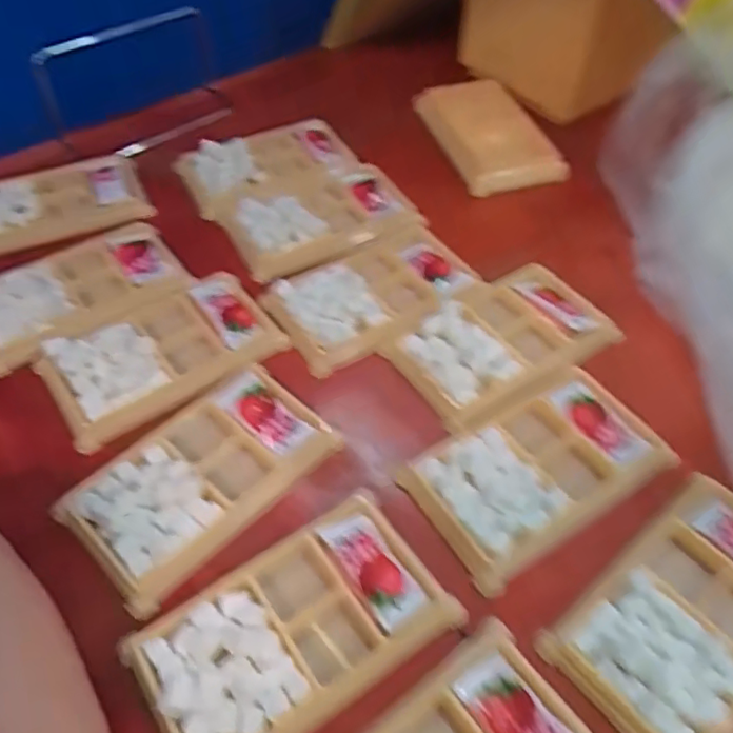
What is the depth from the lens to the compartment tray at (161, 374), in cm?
39.0
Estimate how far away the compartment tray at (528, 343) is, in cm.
39.8
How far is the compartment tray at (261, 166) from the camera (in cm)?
52.8
